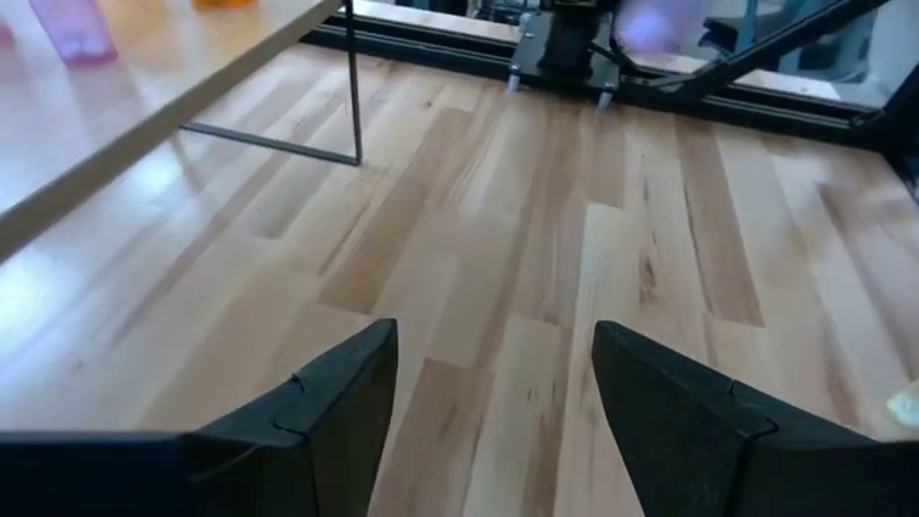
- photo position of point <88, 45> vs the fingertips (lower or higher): higher
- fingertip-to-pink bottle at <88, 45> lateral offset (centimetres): left by 18
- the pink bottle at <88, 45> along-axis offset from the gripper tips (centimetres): 14
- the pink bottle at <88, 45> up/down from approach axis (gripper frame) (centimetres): up by 8
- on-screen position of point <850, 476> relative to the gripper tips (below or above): below
